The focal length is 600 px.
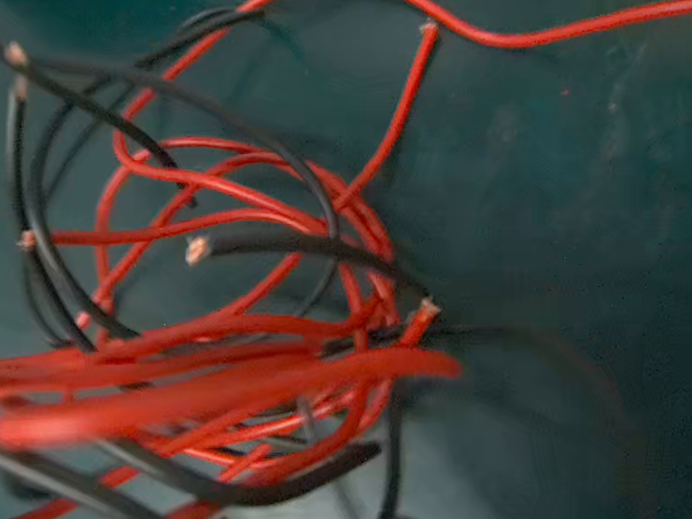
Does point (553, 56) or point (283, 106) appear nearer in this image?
point (553, 56)

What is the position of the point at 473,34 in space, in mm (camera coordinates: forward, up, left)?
(177, 63, -38)

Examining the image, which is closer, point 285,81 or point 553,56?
point 553,56

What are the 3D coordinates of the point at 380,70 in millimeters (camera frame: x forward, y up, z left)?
(189, 57, -11)

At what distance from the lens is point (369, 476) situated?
0.170m

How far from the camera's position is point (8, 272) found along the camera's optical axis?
24.1 centimetres

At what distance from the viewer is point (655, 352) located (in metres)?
0.149

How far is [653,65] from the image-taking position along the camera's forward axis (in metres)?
0.158

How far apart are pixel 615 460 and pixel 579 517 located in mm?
15

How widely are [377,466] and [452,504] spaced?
0.021m

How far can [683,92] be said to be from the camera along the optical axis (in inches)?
6.08

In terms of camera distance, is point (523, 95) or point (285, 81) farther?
point (285, 81)

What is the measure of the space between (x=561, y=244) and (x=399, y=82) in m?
0.067

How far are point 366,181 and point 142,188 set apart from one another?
0.091 meters

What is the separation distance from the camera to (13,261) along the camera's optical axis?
24.1cm

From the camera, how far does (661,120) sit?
15.6 cm

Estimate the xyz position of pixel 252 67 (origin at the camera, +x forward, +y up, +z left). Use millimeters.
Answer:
(209, 65, 34)

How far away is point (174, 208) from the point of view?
8.05 inches

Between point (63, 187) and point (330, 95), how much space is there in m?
0.122

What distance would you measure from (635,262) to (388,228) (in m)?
0.064

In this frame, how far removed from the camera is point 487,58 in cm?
17.6
